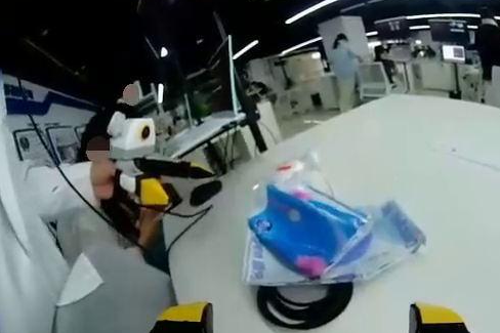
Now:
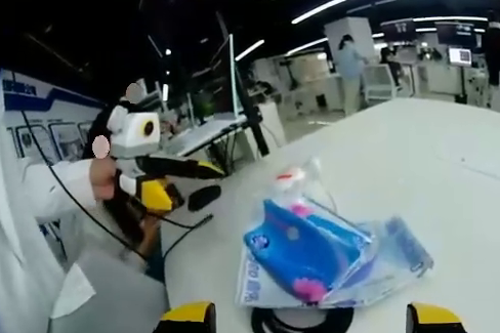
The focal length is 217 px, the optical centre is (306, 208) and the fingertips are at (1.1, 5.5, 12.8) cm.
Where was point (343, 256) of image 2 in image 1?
[342, 233]
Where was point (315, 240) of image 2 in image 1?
[315, 220]
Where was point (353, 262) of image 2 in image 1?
[351, 237]
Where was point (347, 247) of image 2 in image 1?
[345, 225]
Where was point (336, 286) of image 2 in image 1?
[336, 260]
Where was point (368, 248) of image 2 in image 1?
[364, 226]
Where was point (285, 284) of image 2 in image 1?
[288, 262]
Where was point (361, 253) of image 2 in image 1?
[357, 229]
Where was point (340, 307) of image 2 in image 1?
[340, 282]
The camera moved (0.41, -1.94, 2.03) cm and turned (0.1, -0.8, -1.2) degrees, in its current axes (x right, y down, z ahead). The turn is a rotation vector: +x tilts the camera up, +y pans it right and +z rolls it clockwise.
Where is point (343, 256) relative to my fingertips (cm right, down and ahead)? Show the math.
Match in image 1: (342, 233)
Lens distortion: small
Without the rotation = (342, 233) rotated by (-0.1, 0.8, 1.2) degrees = (345, 234)
Disparity in y = 234 - 256 = -22 px
Pixels from centre = 234 - 208 = 26 px
Depth = (focal length * move down - pixels from centre * move ahead) / disparity = (217 * (-1.94) - 26 * 2.03) / (-22) = (-420.98 - 52.78) / (-22) = -473.76 / (-22) = 21.5 cm
Right of the camera ≈ 3.8 cm
Down from the camera ≈ 5.0 cm
Offset = (right, down, depth) - fingertips = (3.8, 5.0, 21.5) - (1.1, 5.5, 12.8) = (2.7, -0.5, 8.7) cm
Between the fingers? no
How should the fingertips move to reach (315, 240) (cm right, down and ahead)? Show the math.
Match in image 1: (315, 220)
Lens distortion: small
Without the rotation = (315, 220) rotated by (-0.1, 0.8, 1.2) degrees = (318, 221)
Disparity in y = 221 - 240 = -19 px
Pixels from centre = 221 - 208 = 13 px
Depth = (focal length * move down - pixels from centre * move ahead) / disparity = (217 * (-1.94) - 13 * 2.03) / (-19) = (-420.98 - 26.39) / (-19) = -447.37 / (-19) = 23.5 cm
Right of the camera = (x - centre x) * depth / focal length = (315 - 306) * 23.5 / 217 = 1.0 cm
Down from the camera = (y - centre y) * depth / focal length = (240 - 208) * 23.5 / 217 = 3.5 cm
Offset = (right, down, depth) - fingertips = (1.0, 3.5, 23.5) - (1.1, 5.5, 12.8) = (-0.1, -2.0, 10.7) cm
Between the fingers? no
